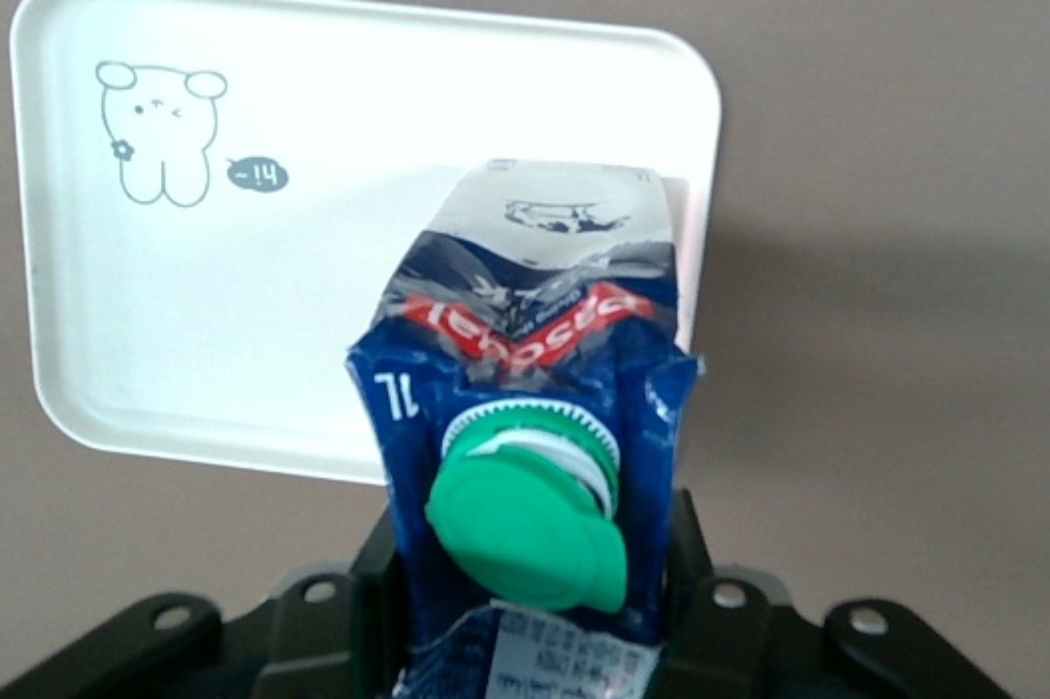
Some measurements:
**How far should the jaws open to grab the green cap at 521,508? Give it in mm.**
Just about 30 millimeters.

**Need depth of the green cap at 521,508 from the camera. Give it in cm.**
Depth: 12.0 centimeters.

